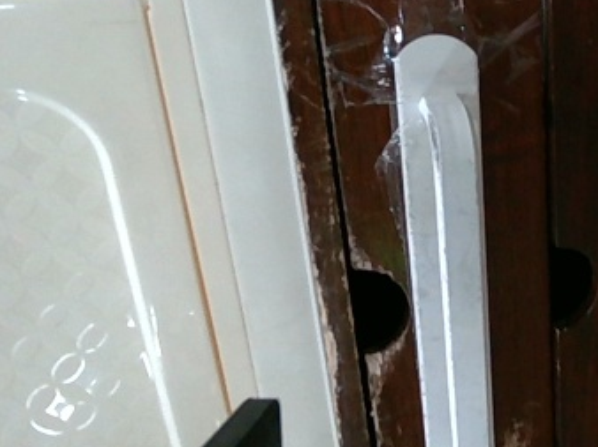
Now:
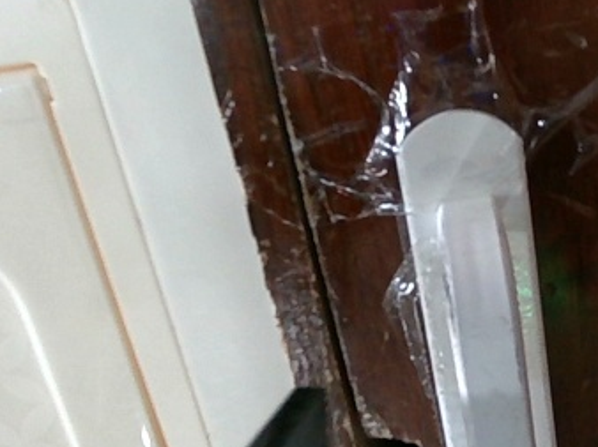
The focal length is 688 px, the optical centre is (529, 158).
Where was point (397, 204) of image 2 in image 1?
[391, 96]
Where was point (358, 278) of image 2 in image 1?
[359, 148]
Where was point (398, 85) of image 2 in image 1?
[398, 15]
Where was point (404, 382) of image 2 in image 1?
[384, 227]
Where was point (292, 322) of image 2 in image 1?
[310, 178]
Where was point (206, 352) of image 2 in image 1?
[239, 203]
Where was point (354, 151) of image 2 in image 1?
[365, 57]
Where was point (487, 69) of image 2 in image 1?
[457, 8]
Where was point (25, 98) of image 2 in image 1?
[130, 6]
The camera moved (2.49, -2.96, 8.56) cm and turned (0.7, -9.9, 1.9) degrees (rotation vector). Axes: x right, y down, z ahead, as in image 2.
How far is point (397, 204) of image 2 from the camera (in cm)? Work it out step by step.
Match in image 1: (391, 96)
Lens distortion: small
With the camera's turn undone = (391, 96) rotated by (-0.7, 9.9, -1.9) degrees = (510, 108)
Parallax in x = 510 - 397 = 113 px
Pixels from centre = 510 - 529 = -19 px
Depth = (focal length * move right - pixels from centre * move ahead) / parallax = (688 * 2.49 - (-19) * 8.56) / 113 = (1713.12 - (-162.64)) / 113 = 1875.76 / 113 = 16.6 cm
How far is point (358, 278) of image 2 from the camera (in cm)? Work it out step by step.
Match in image 1: (359, 148)
Lens distortion: small
With the camera's turn undone = (359, 148) rotated by (-0.7, 9.9, -1.9) degrees = (481, 160)
Parallax in x = 481 - 358 = 123 px
Pixels from centre = 481 - 529 = -48 px
Depth = (focal length * move right - pixels from centre * move ahead) / parallax = (688 * 2.49 - (-48) * 8.56) / 123 = (1713.12 - (-410.88)) / 123 = 2124 / 123 = 17.3 cm
